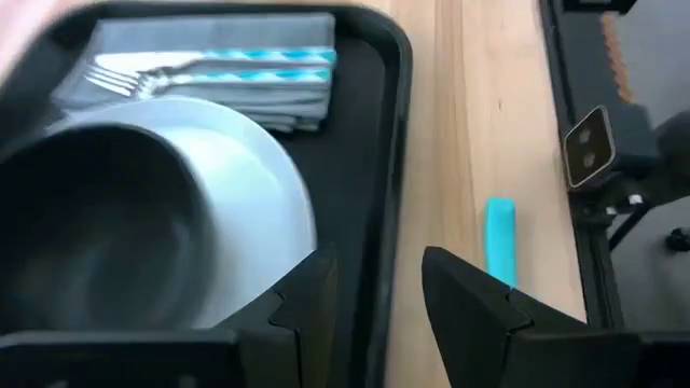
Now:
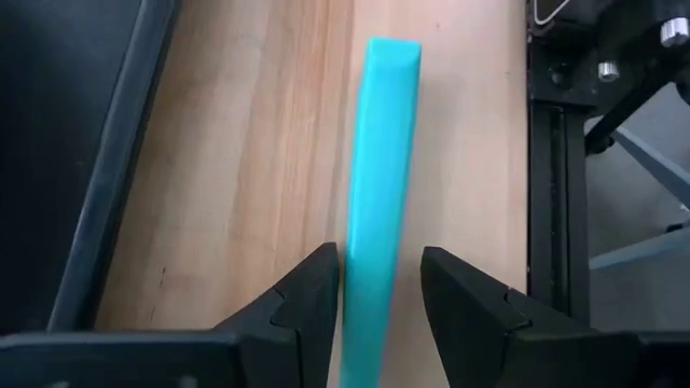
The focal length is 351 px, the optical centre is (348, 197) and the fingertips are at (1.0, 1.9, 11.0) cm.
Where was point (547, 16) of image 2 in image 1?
[577, 183]
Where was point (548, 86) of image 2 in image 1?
[582, 215]
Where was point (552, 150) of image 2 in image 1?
[590, 245]
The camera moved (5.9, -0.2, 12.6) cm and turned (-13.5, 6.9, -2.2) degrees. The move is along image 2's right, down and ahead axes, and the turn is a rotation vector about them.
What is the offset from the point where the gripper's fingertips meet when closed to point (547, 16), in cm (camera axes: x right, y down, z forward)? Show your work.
Match in image 1: (577, 183)
Lens distortion: small
Corrected for the turn = (577, 183) rotated by (13.5, -6.9, 2.2) degrees = (529, 110)
Shift in y = 110 − 16 = 94 px
Pixels from centre = 110 − 197 = -87 px
Depth = (focal length × move down − pixels from centre × move ahead) / shift = (351 × (-0.2) − (-87) × 12.6) / 94 = (-70.2 − (-1096.2)) / 94 = 1026 / 94 = 10.9 cm
Right of the camera = (x − centre x) × depth / focal length = (547 − 348) × 10.9 / 351 = 6.2 cm
Down from the camera = (y − centre y) × depth / focal length = (16 − 197) × 10.9 / 351 = -5.6 cm
Offset = (right, down, depth) − fingertips = (6.2, -5.6, 10.9) − (1.0, 1.9, 11.0) = (5.2, -7.5, -0.1) cm
Between the fingers? no
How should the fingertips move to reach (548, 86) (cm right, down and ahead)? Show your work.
Match in image 1: (582, 215)
Lens distortion: small
Corrected for the turn = (582, 215) rotated by (13.5, -6.9, 2.2) degrees = (528, 141)
Shift in y = 141 − 86 = 55 px
Pixels from centre = 141 − 197 = -56 px
Depth = (focal length × move down − pixels from centre × move ahead) / shift = (351 × (-0.2) − (-56) × 12.6) / 55 = (-70.2 − (-705.6)) / 55 = 635.4 / 55 = 11.6 cm
Right of the camera = (x − centre x) × depth / focal length = (548 − 348) × 11.6 / 351 = 6.6 cm
Down from the camera = (y − centre y) × depth / focal length = (86 − 197) × 11.6 / 351 = -3.7 cm
Offset = (right, down, depth) − fingertips = (6.6, -3.7, 11.6) − (1.0, 1.9, 11.0) = (5.6, -5.6, 0.6) cm
Between the fingers? no
